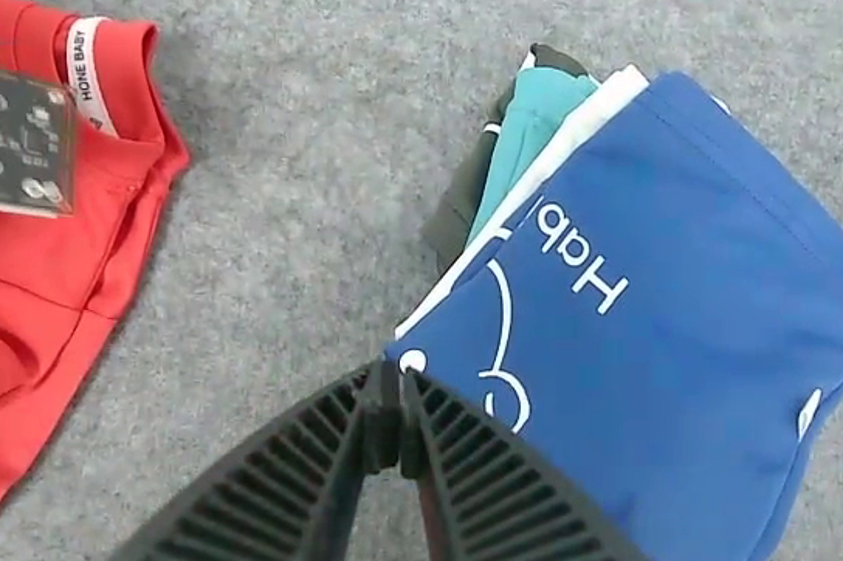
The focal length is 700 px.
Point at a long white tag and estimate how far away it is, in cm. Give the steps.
Location: (82, 75)
Edges: (84, 19), (94, 126)
Apparent span = √((94 − 84)² + (126 − 19)²) = 107 px
True span ≈ 4.1 cm
Depth = focal length × true span ÷ apparent span = 700 × 4.1 ÷ 107 = 26.8 cm
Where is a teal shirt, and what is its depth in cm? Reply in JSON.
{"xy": [547, 93], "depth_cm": 32.3}
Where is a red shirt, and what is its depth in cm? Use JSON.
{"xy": [31, 290], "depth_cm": 27.3}
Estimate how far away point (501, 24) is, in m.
0.361
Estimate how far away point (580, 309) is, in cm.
28.0
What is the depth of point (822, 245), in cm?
28.8
